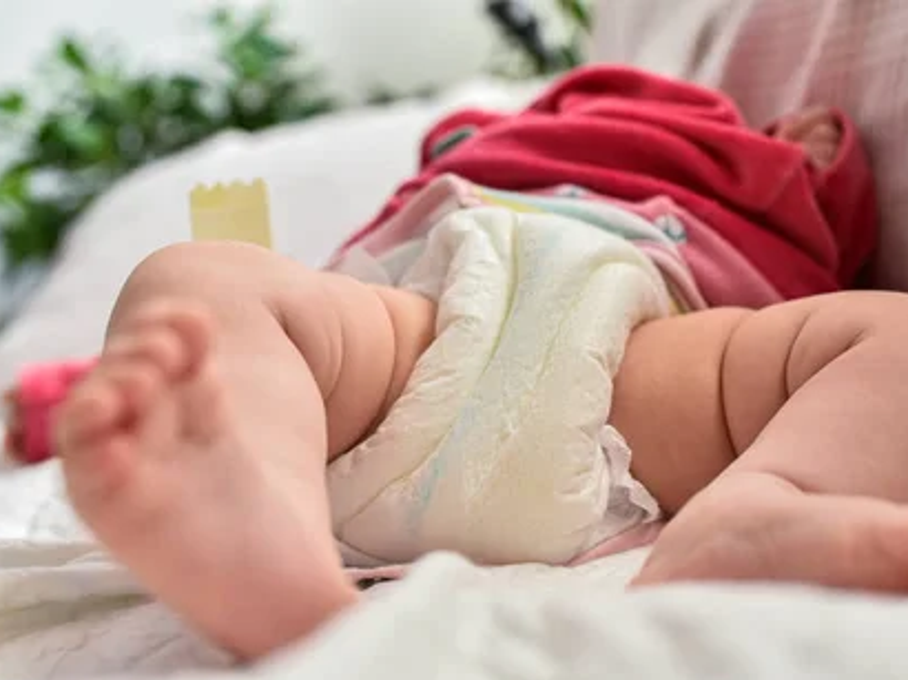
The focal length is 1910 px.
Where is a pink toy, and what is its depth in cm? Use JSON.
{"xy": [38, 406], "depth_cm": 72.6}
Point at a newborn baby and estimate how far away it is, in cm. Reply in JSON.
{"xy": [528, 313], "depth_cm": 53.6}
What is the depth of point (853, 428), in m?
0.48
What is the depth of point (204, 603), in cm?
42.5
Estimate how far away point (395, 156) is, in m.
0.86
